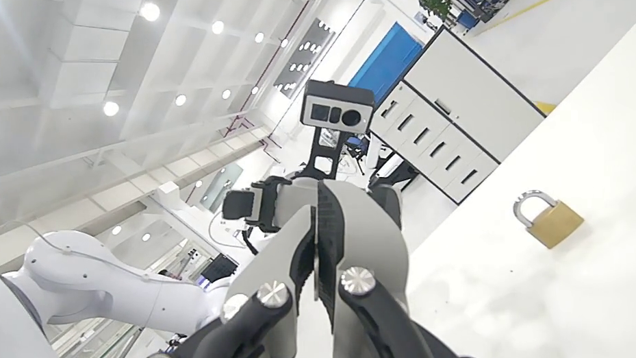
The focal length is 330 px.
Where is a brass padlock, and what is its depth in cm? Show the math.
Location: (557, 221)
Opposite edges: (530, 233), (557, 201)
Size in the image = √((557 - 530)² + (233 - 201)²) = 42 px
Physical size ≈ 4.1 cm
Distance = focal length × physical size / size in the image = 330 × 4.1 / 42 = 32.2 cm
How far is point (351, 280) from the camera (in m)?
0.087
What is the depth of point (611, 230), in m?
0.288
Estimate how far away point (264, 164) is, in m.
6.981
